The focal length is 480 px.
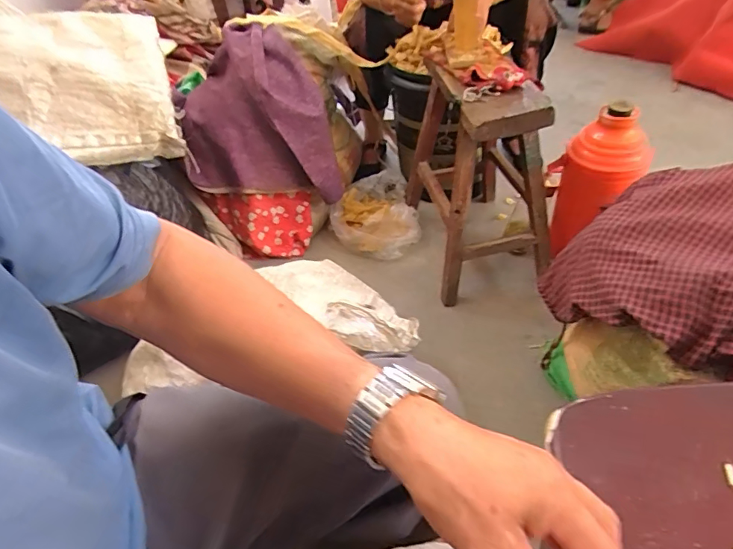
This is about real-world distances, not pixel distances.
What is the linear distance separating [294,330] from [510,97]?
71.3 cm

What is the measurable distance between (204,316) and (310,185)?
93.6 cm

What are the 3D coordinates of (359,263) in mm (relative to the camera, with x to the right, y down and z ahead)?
(-18, -28, 1213)

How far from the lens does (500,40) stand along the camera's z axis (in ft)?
3.833

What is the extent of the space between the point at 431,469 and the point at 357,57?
1.155 meters

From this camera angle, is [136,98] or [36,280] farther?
[136,98]

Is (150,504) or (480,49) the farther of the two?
(480,49)

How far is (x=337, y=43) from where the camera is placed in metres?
1.183

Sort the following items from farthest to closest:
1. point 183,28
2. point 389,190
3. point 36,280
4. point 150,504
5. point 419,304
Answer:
point 183,28
point 389,190
point 419,304
point 150,504
point 36,280

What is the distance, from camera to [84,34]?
0.886 meters

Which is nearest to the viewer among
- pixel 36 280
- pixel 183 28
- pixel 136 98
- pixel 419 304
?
pixel 36 280

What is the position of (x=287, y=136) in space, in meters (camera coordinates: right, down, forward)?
(-0.181, -0.317, 1.097)

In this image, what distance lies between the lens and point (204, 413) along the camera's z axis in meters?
0.410

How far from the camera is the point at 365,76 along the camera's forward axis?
4.082ft

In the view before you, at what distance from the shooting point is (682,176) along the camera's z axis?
0.690 m

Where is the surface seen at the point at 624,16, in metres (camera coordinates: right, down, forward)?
(1.082, -1.086, 2.000)

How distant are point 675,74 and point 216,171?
1.683 metres

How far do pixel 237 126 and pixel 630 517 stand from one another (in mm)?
1130

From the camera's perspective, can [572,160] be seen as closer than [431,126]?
Yes

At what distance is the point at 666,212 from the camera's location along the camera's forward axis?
654 mm

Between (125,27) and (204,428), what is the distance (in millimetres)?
859

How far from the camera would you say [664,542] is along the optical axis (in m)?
0.317

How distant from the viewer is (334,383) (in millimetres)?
278
